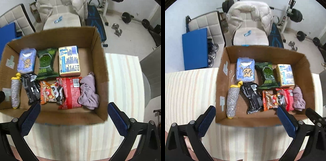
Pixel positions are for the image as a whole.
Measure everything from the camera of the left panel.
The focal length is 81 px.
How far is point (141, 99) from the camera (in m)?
0.250
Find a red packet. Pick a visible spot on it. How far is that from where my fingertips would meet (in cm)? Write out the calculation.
Where the fingertips would meet: at (74, 101), depth ≈ 12.9 cm
Red packet: at (72, 92), depth ≈ 23.0 cm
Ahead = object depth − fingertip depth = 23.0 − 12.9 = 10.1 cm
Right of the fingertips ≈ -0.5 cm
Down from the fingertips ≈ 0.1 cm
Total distance = √(ahead² + right² + down²) = √(10.1² + (-0.5)² + 0.1²) = 10.1 cm
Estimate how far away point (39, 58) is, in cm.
25.1
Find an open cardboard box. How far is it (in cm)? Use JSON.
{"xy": [71, 119], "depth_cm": 17.8}
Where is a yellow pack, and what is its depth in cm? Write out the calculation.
Pixel: (69, 60)
Opposite edges: (59, 61), (79, 60)
Size in the image = √((79 − 59)² + (61 − 60)²) = 20 px
Real size ≈ 6.1 cm
Depth = focal length × real size / size in the image = 81 × 6.1 / 20 = 24.7 cm
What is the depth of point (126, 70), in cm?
27.9
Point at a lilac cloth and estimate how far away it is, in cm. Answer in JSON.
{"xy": [88, 92], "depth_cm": 21.3}
